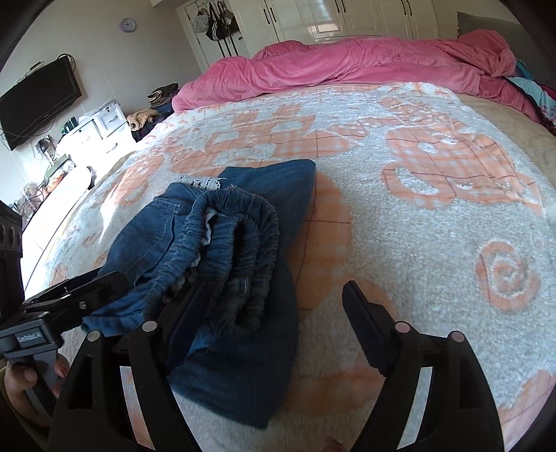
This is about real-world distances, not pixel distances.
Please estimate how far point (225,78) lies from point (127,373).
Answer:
0.802 m
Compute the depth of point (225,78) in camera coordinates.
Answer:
0.589 m
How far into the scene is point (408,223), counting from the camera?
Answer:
0.154 m
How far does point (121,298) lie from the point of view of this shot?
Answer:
0.112 m
